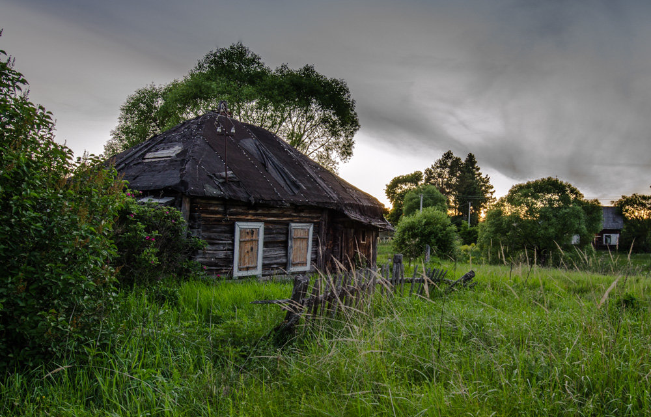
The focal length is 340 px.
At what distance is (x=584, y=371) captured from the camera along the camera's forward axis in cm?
248

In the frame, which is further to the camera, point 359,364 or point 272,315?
point 272,315

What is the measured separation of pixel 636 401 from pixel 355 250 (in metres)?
11.9

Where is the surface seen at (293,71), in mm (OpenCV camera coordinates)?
(-2354, -10218, 25547)

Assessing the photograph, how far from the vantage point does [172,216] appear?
7016 mm

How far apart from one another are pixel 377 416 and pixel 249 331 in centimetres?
201

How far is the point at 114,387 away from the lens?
8.41 feet

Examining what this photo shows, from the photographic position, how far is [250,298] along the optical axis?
5.65 m

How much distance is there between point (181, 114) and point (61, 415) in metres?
23.9

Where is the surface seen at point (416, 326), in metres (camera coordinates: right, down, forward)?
(0.93, 1.21, 3.53)

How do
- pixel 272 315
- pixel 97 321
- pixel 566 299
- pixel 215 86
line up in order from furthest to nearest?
1. pixel 215 86
2. pixel 566 299
3. pixel 272 315
4. pixel 97 321

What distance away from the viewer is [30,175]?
107 inches

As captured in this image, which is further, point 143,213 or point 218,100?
point 218,100

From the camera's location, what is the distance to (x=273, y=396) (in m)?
2.58

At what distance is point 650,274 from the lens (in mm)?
6141

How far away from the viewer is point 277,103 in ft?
76.0

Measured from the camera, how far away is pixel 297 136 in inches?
996

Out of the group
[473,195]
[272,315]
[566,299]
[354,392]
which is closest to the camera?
[354,392]

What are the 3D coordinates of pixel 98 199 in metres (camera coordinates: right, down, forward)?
(-2.06, -0.09, 3.11)

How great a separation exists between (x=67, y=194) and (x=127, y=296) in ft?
8.83

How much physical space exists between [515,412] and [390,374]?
0.88 metres

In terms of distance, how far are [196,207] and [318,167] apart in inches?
282

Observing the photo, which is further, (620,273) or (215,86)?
(215,86)
